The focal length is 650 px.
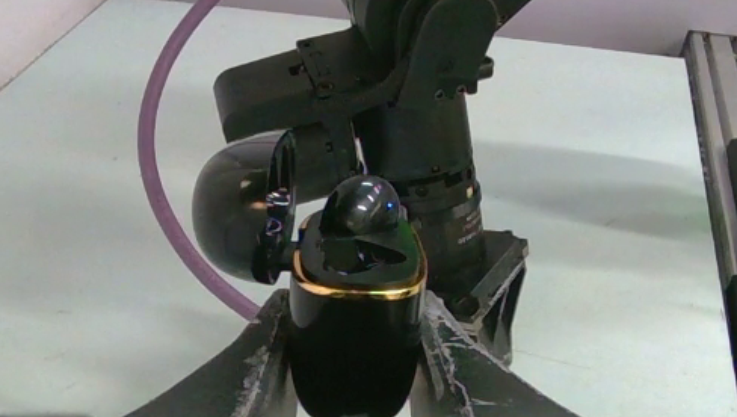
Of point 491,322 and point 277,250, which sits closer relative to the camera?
point 277,250

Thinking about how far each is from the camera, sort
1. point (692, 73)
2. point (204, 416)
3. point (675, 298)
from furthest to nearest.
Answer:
point (692, 73)
point (675, 298)
point (204, 416)

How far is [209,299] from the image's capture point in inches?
18.80

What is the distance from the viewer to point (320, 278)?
0.099m

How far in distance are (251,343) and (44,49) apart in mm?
781

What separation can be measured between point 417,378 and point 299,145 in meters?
0.197

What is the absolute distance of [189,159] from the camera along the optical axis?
1.970 ft

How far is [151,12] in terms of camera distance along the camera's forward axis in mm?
815

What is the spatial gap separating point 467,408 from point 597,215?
1.613 ft

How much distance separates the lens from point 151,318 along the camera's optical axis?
0.466 m

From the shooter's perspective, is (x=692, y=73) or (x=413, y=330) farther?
(x=692, y=73)

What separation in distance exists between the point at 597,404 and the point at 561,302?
83mm

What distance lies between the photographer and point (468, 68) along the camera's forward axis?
27.6cm

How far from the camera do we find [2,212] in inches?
21.74

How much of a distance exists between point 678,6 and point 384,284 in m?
0.764

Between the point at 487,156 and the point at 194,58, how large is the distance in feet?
1.160

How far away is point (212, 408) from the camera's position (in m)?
0.081

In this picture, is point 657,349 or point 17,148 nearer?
point 657,349

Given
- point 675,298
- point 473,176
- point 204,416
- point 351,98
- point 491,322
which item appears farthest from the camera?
point 675,298

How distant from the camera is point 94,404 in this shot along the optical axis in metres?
0.415

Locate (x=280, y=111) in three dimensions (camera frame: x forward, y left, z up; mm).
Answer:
(289, 39, 43)

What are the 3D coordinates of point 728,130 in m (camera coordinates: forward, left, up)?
(0.614, -0.341, 0.073)

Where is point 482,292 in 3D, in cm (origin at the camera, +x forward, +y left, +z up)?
(33.3, -5.9, -4.3)
